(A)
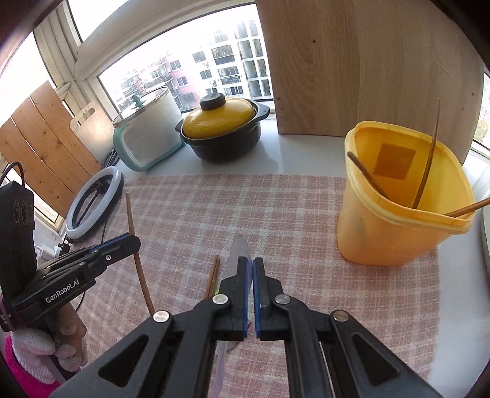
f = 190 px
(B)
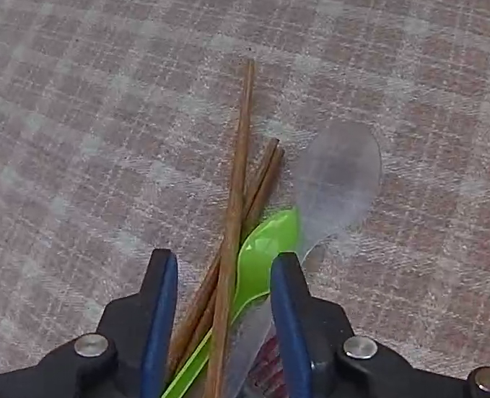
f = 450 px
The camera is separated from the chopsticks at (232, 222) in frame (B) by 19 cm.
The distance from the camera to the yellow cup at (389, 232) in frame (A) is 12 cm.
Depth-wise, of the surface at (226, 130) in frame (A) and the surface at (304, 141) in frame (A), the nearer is the surface at (226, 130) in frame (A).
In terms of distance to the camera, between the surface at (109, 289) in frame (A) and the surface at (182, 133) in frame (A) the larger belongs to the surface at (182, 133) in frame (A).
